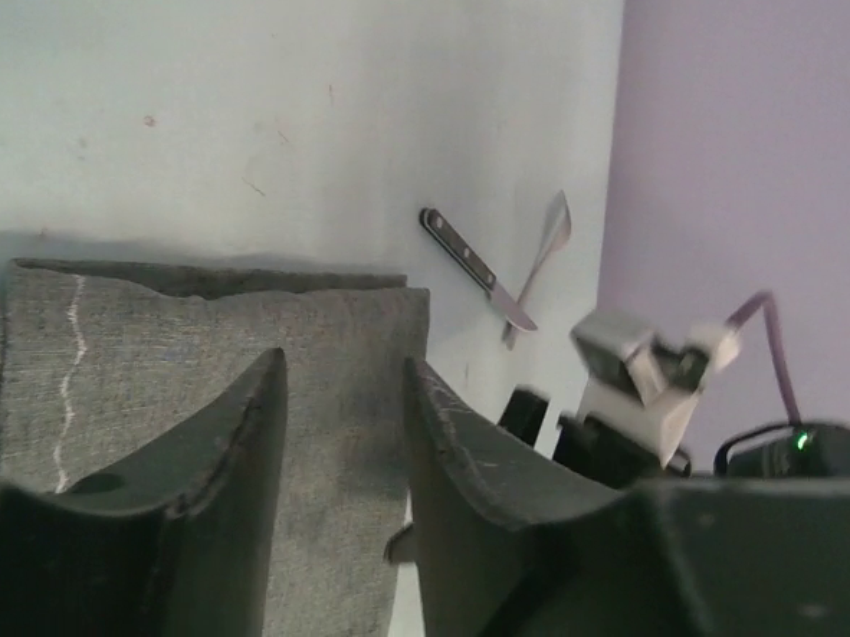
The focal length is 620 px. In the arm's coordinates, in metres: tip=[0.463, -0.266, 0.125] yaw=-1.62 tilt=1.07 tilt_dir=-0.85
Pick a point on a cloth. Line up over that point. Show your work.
Cloth: at (115, 342)
Spot straight below the gripper: (94, 305)
Gap right in the picture ≈ 0.008 m
Gap up in the picture ≈ -0.016 m
Picture right, in the arm's axes = (cos(yaw), sin(yaw)) = (cos(-1.62), sin(-1.62)) = (-0.049, -0.999)
Picture up, in the arm's axes = (-sin(yaw), cos(yaw)) = (0.999, -0.049)
Move = gap right × picture right + gap up × picture up = 0.008 × (-0.049, -0.999) + (-0.016) × (0.999, -0.049) = (-0.016, -0.007) m
Goal = tip + move = (0.463, -0.266) + (-0.016, -0.007) = (0.447, -0.273) m
Distance to move = √((-0.016)² + (-0.007)²) = 0.017 m
Lined up to begin with (within 0.02 m)? 0.017 < 0.02, so yes
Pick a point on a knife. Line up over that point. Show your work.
Knife: at (433, 220)
Spot straight below the gripper: (94, 305)
Gap right in the picture ≈ 0.222 m
Gap up in the picture ≈ 0.011 m
Picture right, in the arm's axes = (cos(yaw), sin(yaw)) = (cos(-1.62), sin(-1.62)) = (-0.049, -0.999)
Picture up, in the arm's axes = (-sin(yaw), cos(yaw)) = (0.999, -0.049)
Move = gap right × picture right + gap up × picture up = 0.222 × (-0.049, -0.999) + 0.011 × (0.999, -0.049) = (0.000, -0.222) m
Goal = tip + move = (0.463, -0.266) + (0.000, -0.222) = (0.463, -0.488) m
Distance to move = √(0.000² + (-0.222)²) = 0.222 m
Lined up to begin with (within 0.02 m)? 0.222 ≥ 0.02, so no
